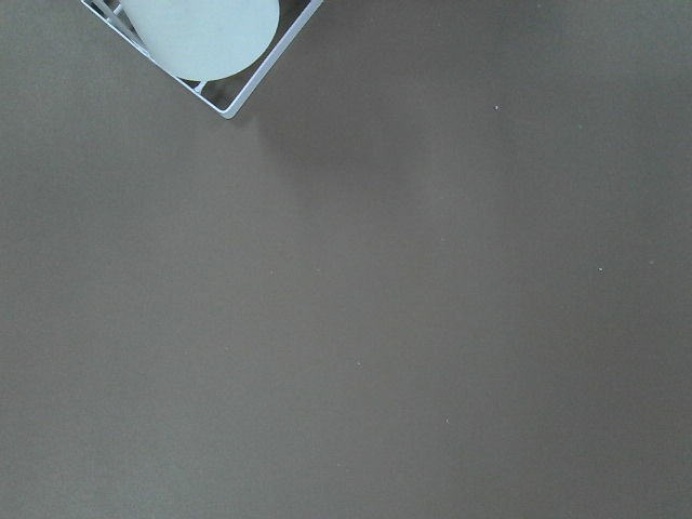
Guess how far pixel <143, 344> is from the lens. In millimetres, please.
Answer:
352 mm
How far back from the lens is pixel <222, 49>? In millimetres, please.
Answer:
248 mm
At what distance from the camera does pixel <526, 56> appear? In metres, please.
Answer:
0.348 m
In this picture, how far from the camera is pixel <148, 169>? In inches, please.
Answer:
13.8 in
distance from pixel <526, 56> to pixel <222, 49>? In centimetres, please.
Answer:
21.4 cm
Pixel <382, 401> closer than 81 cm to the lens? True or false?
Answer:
true
